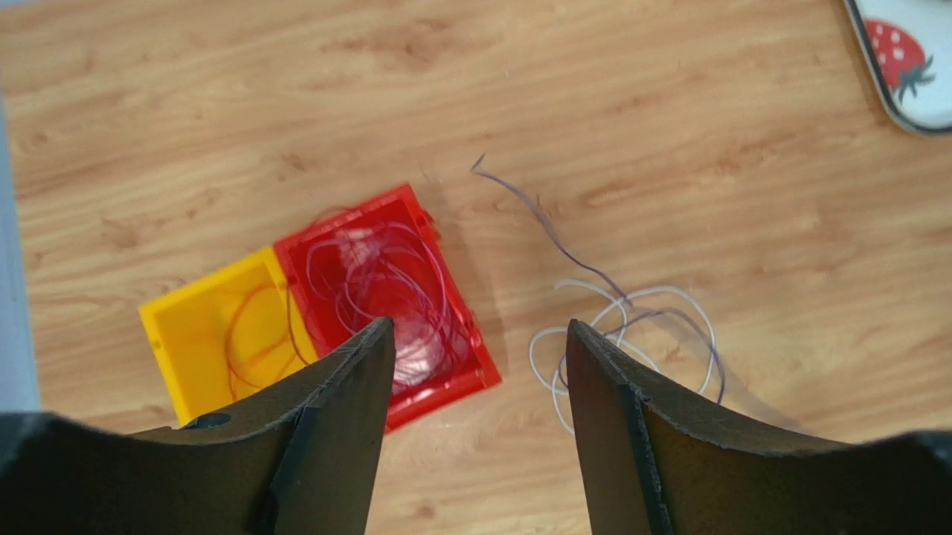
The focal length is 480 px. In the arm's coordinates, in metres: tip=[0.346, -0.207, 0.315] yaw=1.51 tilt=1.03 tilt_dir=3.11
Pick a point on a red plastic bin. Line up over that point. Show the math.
Red plastic bin: at (395, 209)
Going straight down, the gripper lands at: (498, 342)
Error right in the picture ~ -0.081 m
Error up in the picture ~ 0.103 m
Picture right, in the arm's axes = (cos(yaw), sin(yaw)) = (cos(1.51), sin(1.51)) = (0.061, 0.998)
Picture up, in the arm's axes = (-sin(yaw), cos(yaw)) = (-0.998, 0.061)
Move = error right * picture right + error up * picture up = -0.081 * (0.061, 0.998) + 0.103 * (-0.998, 0.061) = (-0.108, -0.075) m
Target = tip + move = (0.346, -0.207) + (-0.108, -0.075) = (0.238, -0.282) m
Length of the move = sqrt((-0.108)**2 + (-0.075)**2) = 0.131 m
Lined up to begin with (within 0.02 m)? 0.131 >= 0.02, so no
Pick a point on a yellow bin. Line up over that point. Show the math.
Yellow bin: at (216, 324)
Going straight down, the gripper lands at: (498, 342)
Error right in the picture ~ -0.265 m
Error up in the picture ~ 0.013 m
Picture right, in the arm's axes = (cos(yaw), sin(yaw)) = (cos(1.51), sin(1.51)) = (0.061, 0.998)
Picture up, in the arm's axes = (-sin(yaw), cos(yaw)) = (-0.998, 0.061)
Move = error right * picture right + error up * picture up = -0.265 * (0.061, 0.998) + 0.013 * (-0.998, 0.061) = (-0.029, -0.264) m
Target = tip + move = (0.346, -0.207) + (-0.029, -0.264) = (0.317, -0.471) m
Length of the move = sqrt((-0.029)**2 + (-0.264)**2) = 0.266 m
Lined up to begin with (within 0.02 m)? 0.266 >= 0.02, so no
